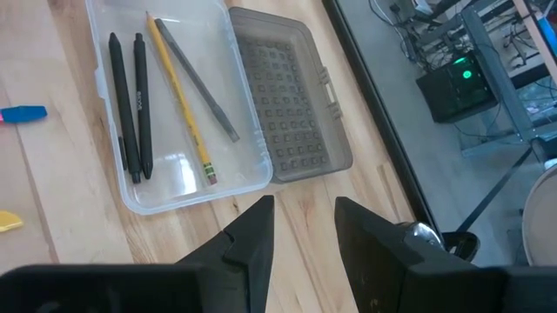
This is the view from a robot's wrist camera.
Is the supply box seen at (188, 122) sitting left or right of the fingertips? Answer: left
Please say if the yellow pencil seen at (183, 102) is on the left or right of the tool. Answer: left
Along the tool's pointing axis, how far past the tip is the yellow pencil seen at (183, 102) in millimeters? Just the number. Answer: 185
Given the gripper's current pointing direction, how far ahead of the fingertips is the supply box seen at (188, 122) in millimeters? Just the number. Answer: 177
